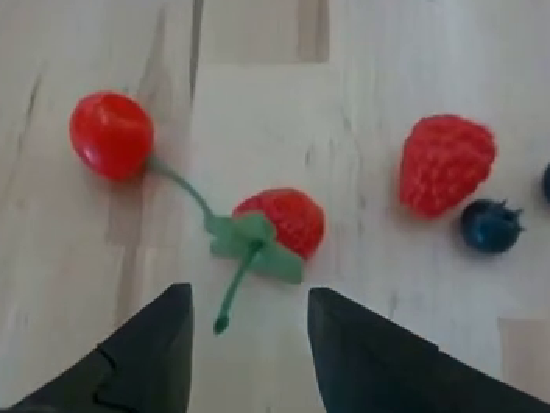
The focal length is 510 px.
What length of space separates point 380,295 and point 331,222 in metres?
0.024

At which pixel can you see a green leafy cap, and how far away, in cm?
(282, 261), 13.3 cm

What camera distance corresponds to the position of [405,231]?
0.148 metres

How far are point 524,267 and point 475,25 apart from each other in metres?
0.080

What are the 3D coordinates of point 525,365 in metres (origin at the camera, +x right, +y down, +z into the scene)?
(0.062, 0.040, 0.135)

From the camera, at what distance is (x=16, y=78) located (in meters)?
0.166

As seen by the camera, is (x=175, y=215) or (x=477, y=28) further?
(x=477, y=28)

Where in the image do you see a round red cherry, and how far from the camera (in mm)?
[111, 137], 139 mm

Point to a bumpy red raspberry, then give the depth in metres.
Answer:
(446, 165), 0.139 metres

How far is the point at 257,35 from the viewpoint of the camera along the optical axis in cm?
17.2

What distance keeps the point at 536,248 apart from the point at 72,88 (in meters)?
0.149

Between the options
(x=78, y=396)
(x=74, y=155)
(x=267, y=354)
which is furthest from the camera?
(x=74, y=155)

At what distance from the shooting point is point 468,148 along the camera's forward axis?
5.47 inches

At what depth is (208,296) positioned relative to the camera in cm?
14.0

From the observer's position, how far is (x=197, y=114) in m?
0.161

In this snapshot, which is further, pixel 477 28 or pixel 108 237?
pixel 477 28

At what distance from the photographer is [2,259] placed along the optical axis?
0.467ft

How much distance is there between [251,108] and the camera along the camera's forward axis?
0.162 meters

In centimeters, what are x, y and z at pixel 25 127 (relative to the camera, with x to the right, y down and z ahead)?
(-8.3, -2.7, 15.9)

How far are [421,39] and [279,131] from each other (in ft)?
0.185
